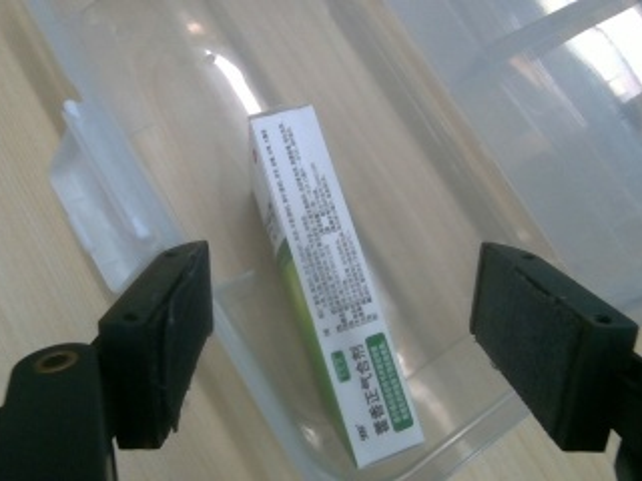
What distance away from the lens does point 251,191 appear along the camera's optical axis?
26.8 cm

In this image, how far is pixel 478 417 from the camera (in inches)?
10.45

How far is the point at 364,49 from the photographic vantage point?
298mm

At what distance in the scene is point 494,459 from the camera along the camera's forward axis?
0.263m

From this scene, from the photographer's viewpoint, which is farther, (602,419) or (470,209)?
(470,209)

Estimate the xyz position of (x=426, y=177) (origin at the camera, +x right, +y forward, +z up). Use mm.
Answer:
(69, 288, 41)

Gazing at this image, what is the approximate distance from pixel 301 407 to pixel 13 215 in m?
0.200

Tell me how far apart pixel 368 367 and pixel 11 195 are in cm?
22.6

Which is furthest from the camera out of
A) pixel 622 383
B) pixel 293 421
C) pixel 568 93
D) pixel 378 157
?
pixel 568 93

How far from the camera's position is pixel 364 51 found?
29.8cm

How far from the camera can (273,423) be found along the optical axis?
24.6 centimetres

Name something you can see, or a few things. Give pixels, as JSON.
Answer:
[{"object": "clear plastic bin", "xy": [107, 205]}]

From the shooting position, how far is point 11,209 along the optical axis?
243mm

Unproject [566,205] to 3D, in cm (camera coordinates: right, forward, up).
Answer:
(16.6, 30.1, 2.4)

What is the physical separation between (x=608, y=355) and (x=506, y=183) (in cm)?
24.8

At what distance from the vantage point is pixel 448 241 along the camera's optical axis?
0.282m

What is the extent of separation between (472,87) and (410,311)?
16.2 centimetres

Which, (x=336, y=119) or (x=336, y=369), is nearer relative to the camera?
(x=336, y=369)
